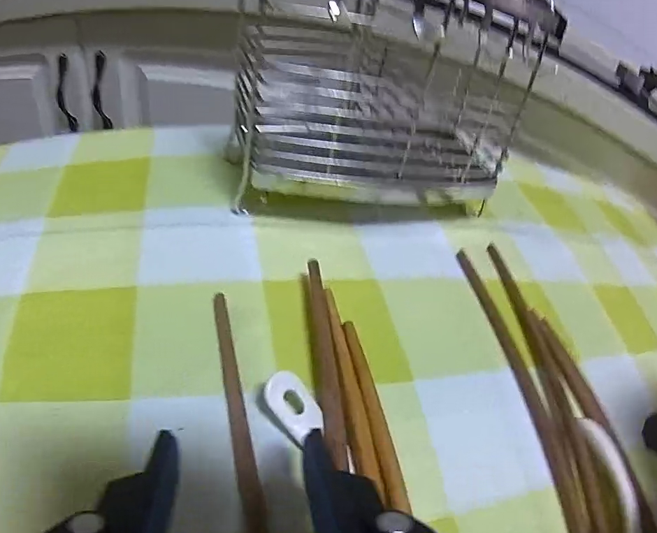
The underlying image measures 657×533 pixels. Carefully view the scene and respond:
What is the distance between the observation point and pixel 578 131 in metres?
0.422

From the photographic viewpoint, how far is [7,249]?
0.180 metres

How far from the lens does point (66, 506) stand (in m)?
0.105

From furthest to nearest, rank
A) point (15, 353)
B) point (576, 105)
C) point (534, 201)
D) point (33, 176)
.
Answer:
1. point (576, 105)
2. point (534, 201)
3. point (33, 176)
4. point (15, 353)

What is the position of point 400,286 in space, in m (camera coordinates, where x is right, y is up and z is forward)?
(0.036, -0.009, 0.215)

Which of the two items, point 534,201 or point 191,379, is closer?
point 191,379

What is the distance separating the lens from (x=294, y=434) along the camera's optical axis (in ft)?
0.466

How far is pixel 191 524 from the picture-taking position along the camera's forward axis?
114mm

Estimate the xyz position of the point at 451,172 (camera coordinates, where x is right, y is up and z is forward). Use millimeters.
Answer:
(71, 54, 236)

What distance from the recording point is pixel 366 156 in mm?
221

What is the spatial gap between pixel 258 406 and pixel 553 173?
0.384 meters

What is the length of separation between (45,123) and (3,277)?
1.731ft

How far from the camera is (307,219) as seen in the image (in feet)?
0.780

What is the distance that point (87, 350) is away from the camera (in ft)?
0.495

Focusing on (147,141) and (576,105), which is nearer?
(147,141)

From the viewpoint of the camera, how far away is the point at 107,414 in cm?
13.4

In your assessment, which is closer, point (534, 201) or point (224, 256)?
point (224, 256)

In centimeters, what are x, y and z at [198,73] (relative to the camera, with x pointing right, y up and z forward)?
(-14.8, 24.5, 48.2)

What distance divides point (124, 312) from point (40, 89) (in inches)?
22.00

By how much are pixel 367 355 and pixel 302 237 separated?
0.076 meters

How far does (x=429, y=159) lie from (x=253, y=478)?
0.604ft

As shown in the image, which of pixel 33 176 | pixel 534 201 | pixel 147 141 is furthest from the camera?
pixel 534 201

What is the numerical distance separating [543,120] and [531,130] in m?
0.021
